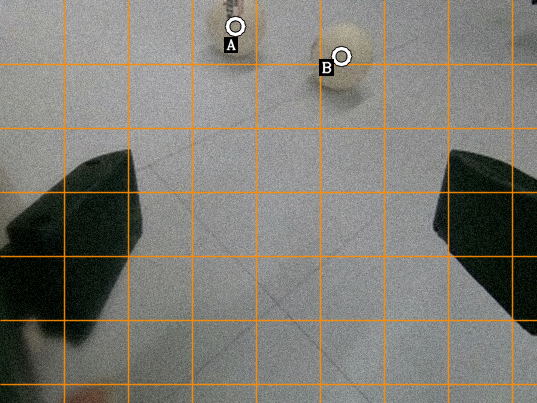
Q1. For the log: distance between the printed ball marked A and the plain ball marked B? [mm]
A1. 68

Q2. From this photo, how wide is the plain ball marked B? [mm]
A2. 38

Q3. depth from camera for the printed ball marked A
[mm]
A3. 225

